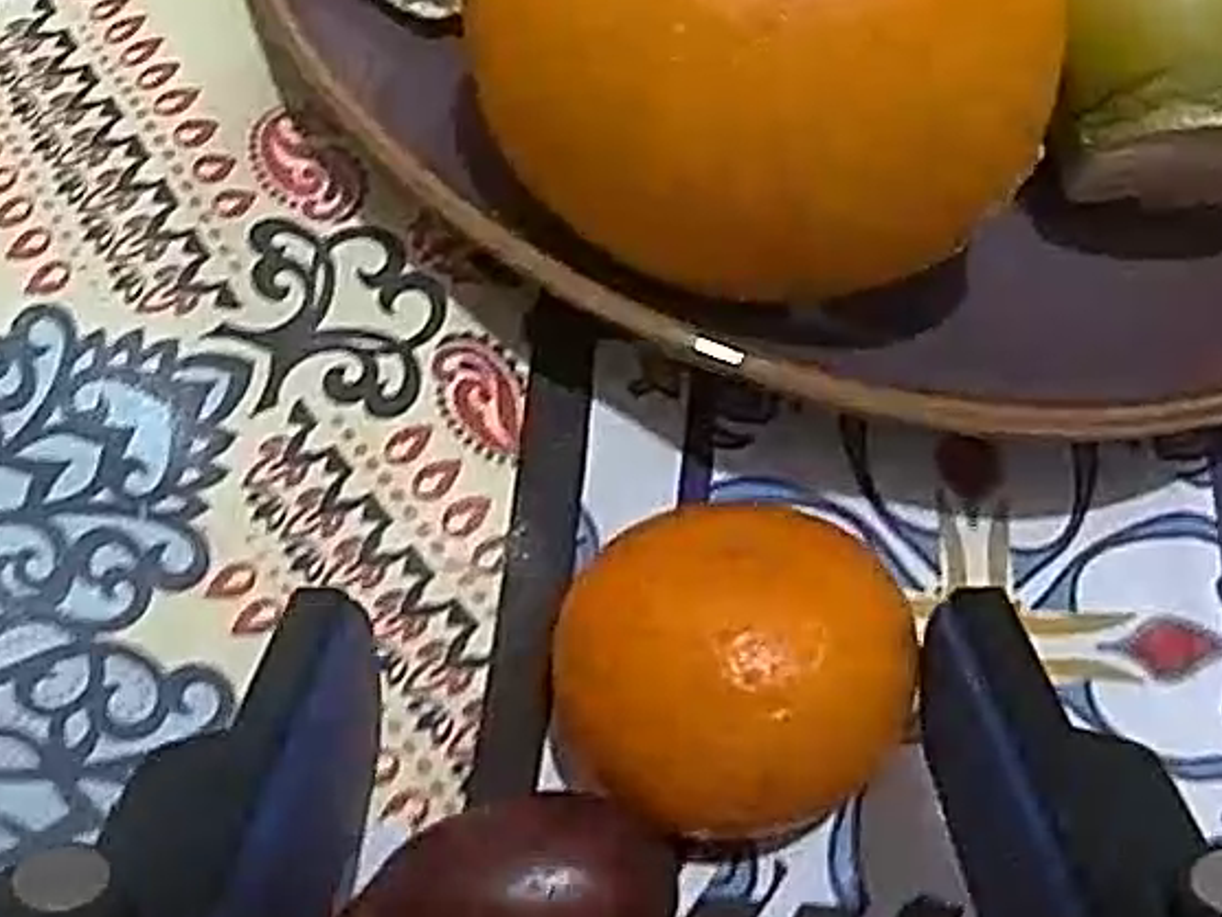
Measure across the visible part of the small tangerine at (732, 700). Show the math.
True size ≈ 3.1 cm
Edge pixels: (729, 848), (738, 506)
Size in the image = √((738 - 729)² + (848 - 506)²) = 342 px
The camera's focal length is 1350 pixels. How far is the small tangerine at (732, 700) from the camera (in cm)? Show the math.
Depth = focal length × true size / size in the image = 1350 × 3.1 / 342 = 12.2 cm
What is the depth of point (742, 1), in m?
0.118
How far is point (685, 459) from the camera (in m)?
0.149
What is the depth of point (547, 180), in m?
0.129
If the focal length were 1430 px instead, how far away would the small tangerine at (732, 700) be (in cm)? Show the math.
Depth = focal length × true size / size in the image = 1430 × 3.1 / 342 = 13.0 cm
